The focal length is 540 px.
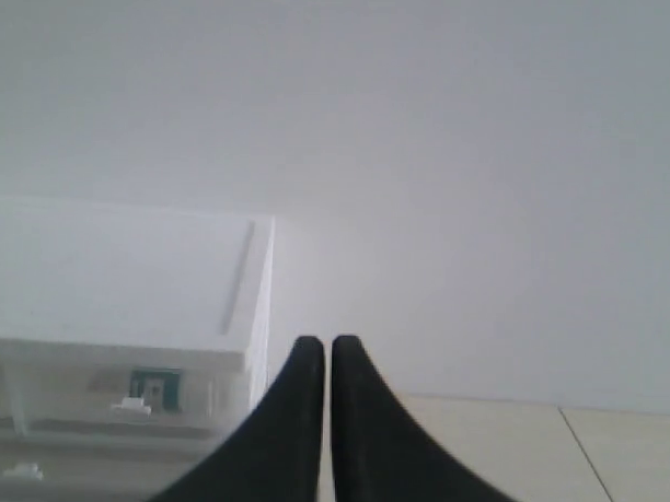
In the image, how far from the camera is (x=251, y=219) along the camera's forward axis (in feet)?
1.920

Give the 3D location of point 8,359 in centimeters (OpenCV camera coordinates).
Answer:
(-23.5, 7.8, 39.6)

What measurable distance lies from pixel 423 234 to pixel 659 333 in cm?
31.1

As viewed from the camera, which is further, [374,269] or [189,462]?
[374,269]

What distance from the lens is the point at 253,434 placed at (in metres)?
0.078

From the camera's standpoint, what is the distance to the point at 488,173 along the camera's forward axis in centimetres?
54.7

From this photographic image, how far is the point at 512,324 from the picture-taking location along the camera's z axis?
632mm

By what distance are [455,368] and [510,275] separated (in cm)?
14.0

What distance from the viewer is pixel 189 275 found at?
1.609 ft

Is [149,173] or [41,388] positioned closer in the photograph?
[41,388]

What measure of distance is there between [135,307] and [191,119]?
196mm

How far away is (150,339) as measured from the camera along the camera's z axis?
404 millimetres

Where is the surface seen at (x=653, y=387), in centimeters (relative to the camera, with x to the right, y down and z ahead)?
(39.1, 16.8, 67.5)

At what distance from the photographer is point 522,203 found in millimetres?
562

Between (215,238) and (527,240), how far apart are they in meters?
0.330

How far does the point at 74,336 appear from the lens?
1.326 ft
